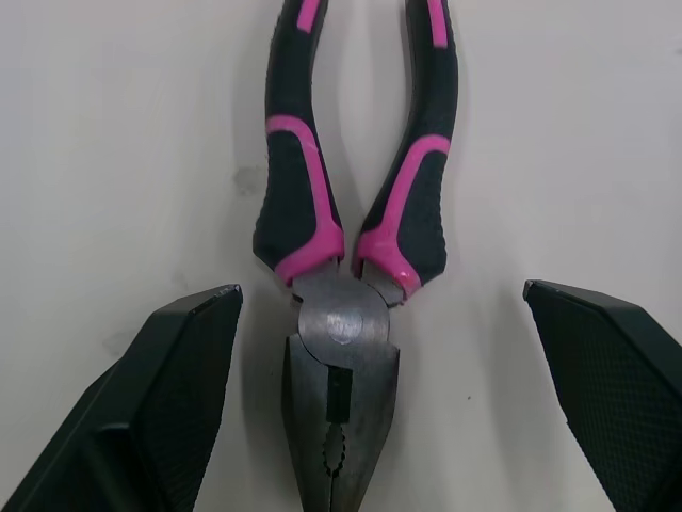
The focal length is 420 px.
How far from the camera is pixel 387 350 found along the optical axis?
96 mm

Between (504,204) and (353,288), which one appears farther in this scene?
(504,204)

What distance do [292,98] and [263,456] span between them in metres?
0.09

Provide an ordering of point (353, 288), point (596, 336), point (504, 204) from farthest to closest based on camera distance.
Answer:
point (504, 204) → point (353, 288) → point (596, 336)

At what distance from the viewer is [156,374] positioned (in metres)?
0.06

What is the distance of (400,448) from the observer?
0.10m

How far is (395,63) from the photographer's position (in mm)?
135

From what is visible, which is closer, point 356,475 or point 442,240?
point 356,475

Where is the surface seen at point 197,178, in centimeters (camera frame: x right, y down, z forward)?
(-4.3, -2.3, 12.1)

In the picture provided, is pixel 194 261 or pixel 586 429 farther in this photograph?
pixel 194 261

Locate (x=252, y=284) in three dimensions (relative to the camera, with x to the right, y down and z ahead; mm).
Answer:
(-25, 7, 112)

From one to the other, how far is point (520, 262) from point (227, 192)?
0.280ft

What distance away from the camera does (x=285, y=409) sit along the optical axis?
94 mm

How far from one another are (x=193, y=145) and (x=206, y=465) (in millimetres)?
88

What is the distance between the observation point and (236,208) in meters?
0.12

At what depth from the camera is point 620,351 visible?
0.220 ft

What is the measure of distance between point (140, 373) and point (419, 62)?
113 mm

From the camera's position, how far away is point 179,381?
65 mm

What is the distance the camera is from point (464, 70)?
0.14 meters

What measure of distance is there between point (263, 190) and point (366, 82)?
4.8cm

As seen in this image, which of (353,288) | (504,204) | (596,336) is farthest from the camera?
(504,204)

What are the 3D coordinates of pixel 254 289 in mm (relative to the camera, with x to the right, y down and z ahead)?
(-24, 9, 112)

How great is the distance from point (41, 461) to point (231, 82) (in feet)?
0.37
